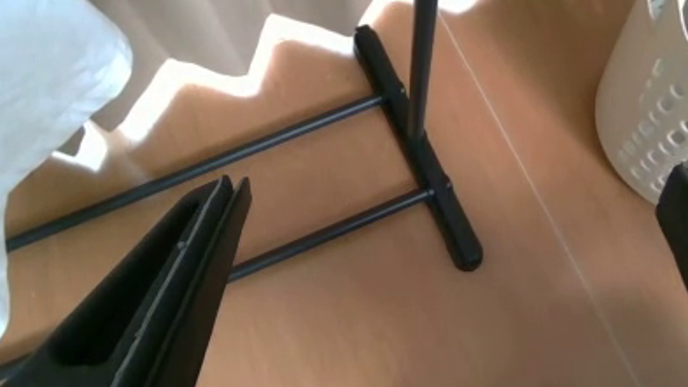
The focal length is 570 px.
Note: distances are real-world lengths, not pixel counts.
As the crow flies, the spot at <435, 107> to the spot at <428, 161> is 11.1 cm.
In camera coordinates, the spot at <261, 181> has a depth of 86.9 cm.
The spot at <435, 107> is at a depth of 89.2 cm.
A straight line from the spot at <344, 235> to the spot at <261, 181> would be 14.8 cm long.
